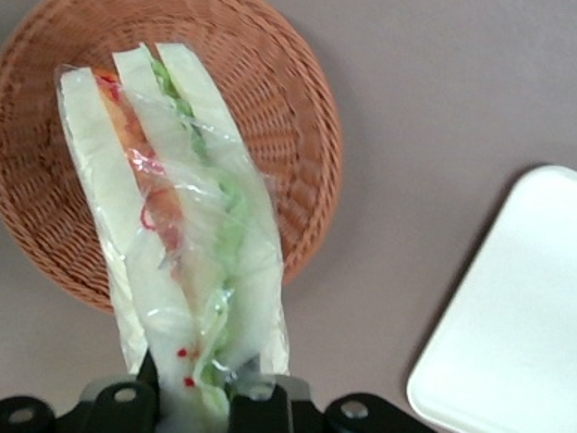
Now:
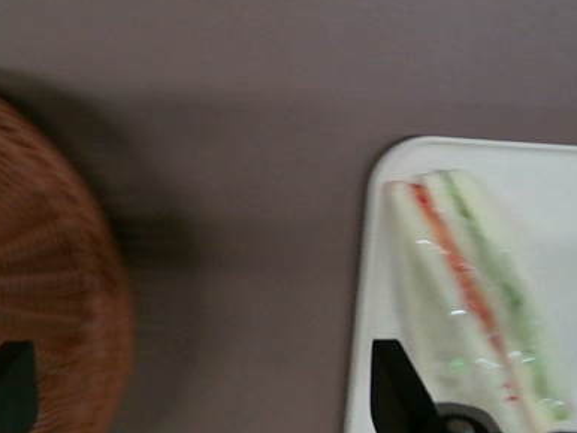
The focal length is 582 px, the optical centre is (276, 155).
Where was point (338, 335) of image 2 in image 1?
[444, 283]
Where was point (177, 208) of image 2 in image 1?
[371, 157]
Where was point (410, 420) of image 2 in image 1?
on the gripper
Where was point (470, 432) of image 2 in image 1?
on the gripper
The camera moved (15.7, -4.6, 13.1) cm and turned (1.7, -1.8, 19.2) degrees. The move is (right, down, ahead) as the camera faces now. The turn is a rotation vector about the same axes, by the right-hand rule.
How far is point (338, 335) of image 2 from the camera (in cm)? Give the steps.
In image 1: (444, 283)
Lens distortion: small
With the camera's turn undone = (444, 283) rotated by (-1.7, 1.8, -19.2) degrees = (501, 236)
Parallax in x = 501 - 338 = 163 px
Pixels from centre = 501 - 276 = 225 px
Depth = (focal length * move right - pixels from centre * move ahead) / parallax = (582 * 15.7 - 225 * 13.1) / 163 = (9137.4 - 2947.5) / 163 = 6189.9 / 163 = 38.0 cm
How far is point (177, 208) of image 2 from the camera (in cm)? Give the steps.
In image 1: (371, 157)
Lens distortion: small
With the camera's turn undone = (371, 157) rotated by (-1.7, 1.8, -19.2) degrees = (388, 139)
Parallax in x = 388 - 177 = 211 px
Pixels from centre = 388 - 276 = 112 px
Depth = (focal length * move right - pixels from centre * move ahead) / parallax = (582 * 15.7 - 112 * 13.1) / 211 = (9137.4 - 1467.2) / 211 = 7670.2 / 211 = 36.4 cm
